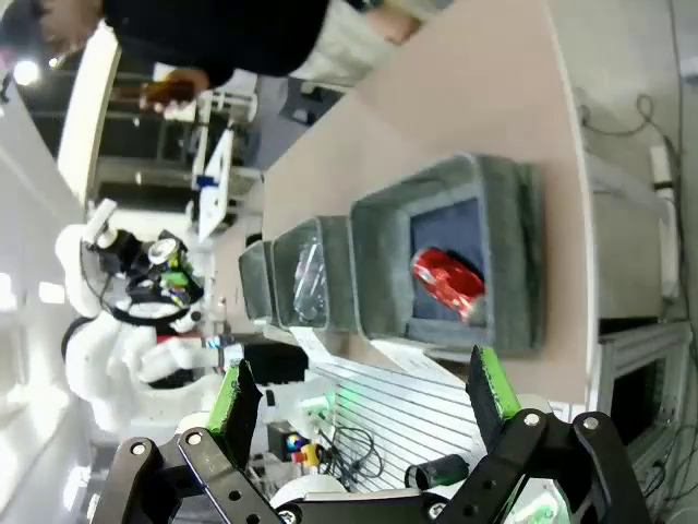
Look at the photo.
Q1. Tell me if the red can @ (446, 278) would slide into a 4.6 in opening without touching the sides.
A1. yes

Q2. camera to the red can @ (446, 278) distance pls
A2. Looks like 19.8 in.

